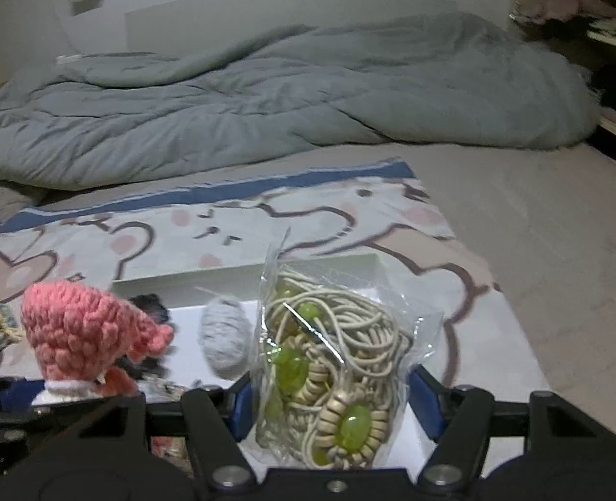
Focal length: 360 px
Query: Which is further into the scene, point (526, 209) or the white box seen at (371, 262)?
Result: point (526, 209)
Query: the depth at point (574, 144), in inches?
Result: 30.4 in
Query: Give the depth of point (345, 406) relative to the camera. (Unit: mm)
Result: 111 mm
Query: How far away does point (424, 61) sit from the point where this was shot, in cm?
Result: 89.1 cm
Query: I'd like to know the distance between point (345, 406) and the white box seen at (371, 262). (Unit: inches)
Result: 11.2 in
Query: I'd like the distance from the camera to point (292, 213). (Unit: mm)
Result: 541 mm
